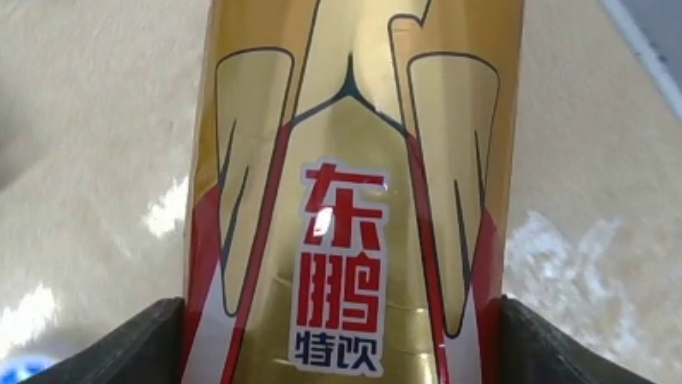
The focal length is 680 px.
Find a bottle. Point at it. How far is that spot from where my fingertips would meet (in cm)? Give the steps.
Where the fingertips would meet: pixel (339, 316), depth ≈ 14.9 cm
Bottle: pixel (357, 122), depth ≈ 11.6 cm
Forward = object depth − fingertip depth = 11.6 − 14.9 = -3.3 cm
Right of the fingertips ≈ 0.3 cm
Down from the fingertips ≈ -3.7 cm
Total distance = √(forward² + right² + down²) = √((-3.3)² + 0.3² + (-3.7)²) = 5.0 cm
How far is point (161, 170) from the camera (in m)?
0.197
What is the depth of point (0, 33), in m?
0.190
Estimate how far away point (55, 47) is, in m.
0.192
